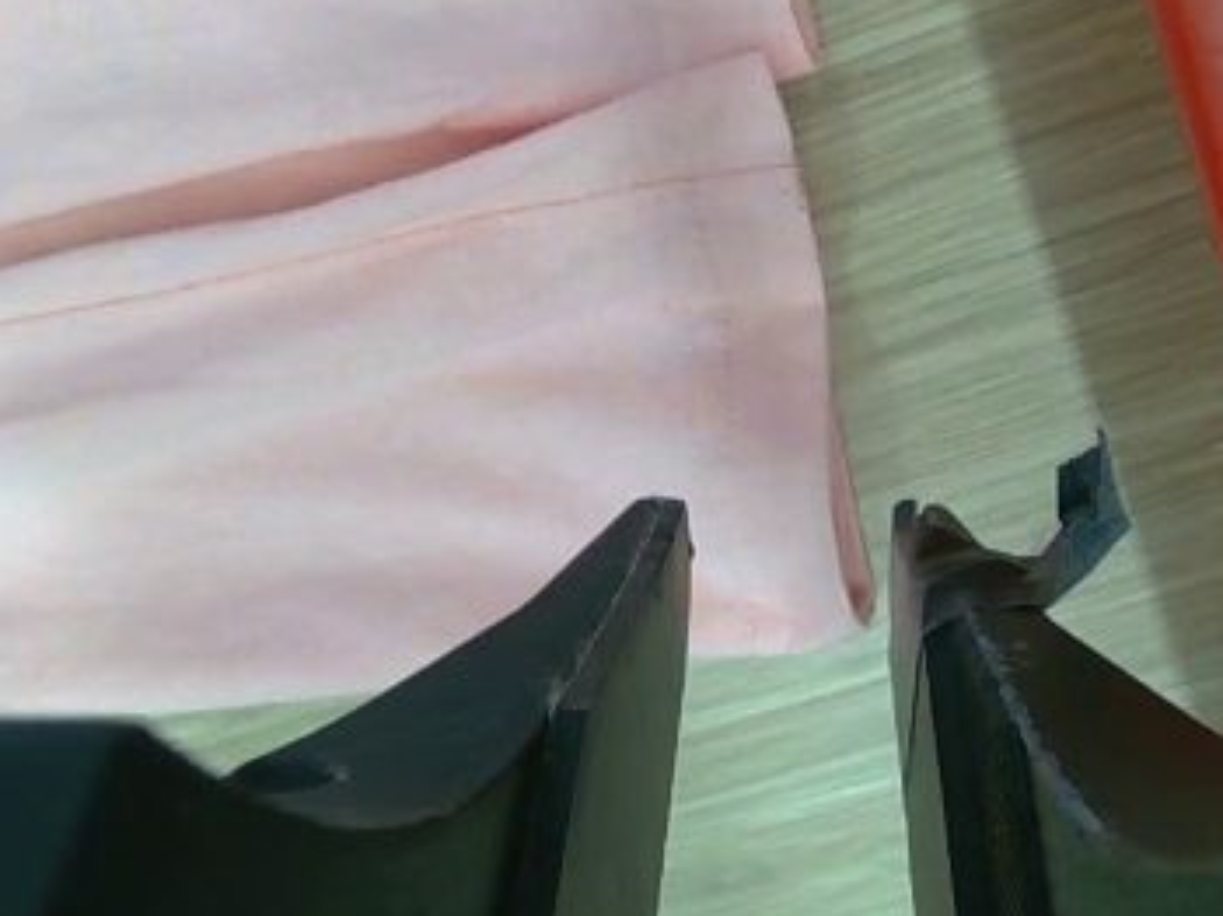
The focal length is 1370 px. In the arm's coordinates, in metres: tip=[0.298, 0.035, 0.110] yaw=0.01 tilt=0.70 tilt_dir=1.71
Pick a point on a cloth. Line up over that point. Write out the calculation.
Cloth: pixel (232, 463)
Where the gripper would land: (853, 377)
Gap right in the image ~ -0.117 m
Gap up in the image ~ -0.019 m
Image right, in the arm's axes = (cos(yaw), sin(yaw)) = (cos(0.01), sin(0.01)) = (1.000, 0.010)
Image up, in the arm's axes = (-sin(yaw), cos(yaw)) = (-0.010, 1.000)
Move = gap right * image right + gap up * image up = -0.117 * (1.000, 0.010) + (-0.019) * (-0.010, 1.000) = (-0.117, -0.020) m
Target = tip + move = (0.298, 0.035) + (-0.117, -0.020) = (0.181, 0.015) m
Length of the move = sqrt((-0.117)**2 + (-0.020)**2) = 0.119 m
Lined up before moving (within 0.02 m)? 0.119 >= 0.02, so no
